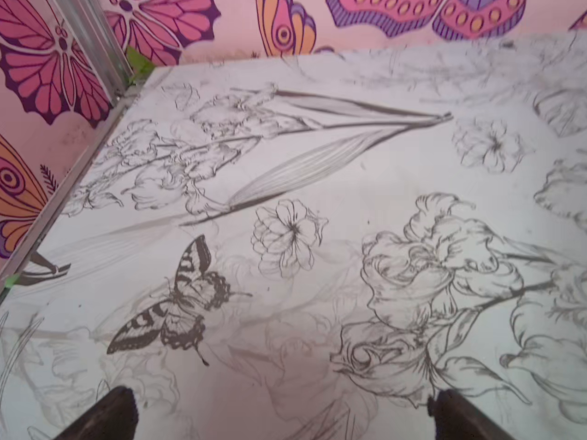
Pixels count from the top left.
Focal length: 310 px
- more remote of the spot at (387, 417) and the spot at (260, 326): The spot at (260, 326).
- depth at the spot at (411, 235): 0.22 metres.
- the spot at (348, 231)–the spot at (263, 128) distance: 0.14 metres.
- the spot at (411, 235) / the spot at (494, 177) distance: 0.08 metres.
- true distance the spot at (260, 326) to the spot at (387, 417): 0.08 metres.
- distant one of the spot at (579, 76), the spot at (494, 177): The spot at (579, 76).
